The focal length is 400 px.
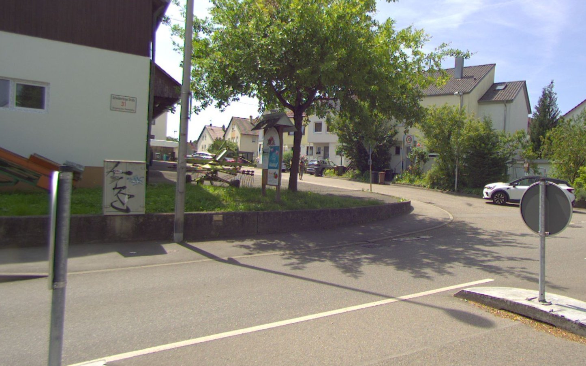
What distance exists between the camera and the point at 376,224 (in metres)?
11.1

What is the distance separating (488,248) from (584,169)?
1812cm

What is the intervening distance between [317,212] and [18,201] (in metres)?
6.29

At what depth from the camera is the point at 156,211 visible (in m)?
8.45

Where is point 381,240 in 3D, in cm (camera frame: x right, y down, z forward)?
(214, 132, 938)

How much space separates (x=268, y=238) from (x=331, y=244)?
141cm

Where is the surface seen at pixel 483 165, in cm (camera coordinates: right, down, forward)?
(1150, -99, 2310)

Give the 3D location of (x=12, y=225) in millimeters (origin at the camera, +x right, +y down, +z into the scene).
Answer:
(-4768, 702, 7387)

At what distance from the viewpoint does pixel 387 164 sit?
118ft

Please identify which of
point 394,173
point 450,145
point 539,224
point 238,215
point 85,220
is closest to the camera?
point 539,224

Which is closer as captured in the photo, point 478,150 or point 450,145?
point 478,150

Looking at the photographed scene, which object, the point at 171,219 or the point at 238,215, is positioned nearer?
the point at 171,219

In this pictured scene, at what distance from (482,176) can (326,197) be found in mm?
15157

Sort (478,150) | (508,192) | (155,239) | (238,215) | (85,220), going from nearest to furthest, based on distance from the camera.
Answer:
(85,220), (155,239), (238,215), (508,192), (478,150)

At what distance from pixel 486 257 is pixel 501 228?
16.4ft

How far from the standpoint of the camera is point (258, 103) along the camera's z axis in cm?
1453

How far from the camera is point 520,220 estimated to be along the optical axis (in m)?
4.50

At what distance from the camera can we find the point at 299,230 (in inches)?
382

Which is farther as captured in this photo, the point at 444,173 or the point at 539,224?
the point at 444,173

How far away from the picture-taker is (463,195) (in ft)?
70.6

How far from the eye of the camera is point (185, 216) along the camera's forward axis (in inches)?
342

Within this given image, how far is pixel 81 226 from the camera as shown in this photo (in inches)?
307

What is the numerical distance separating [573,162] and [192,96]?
26.9 metres
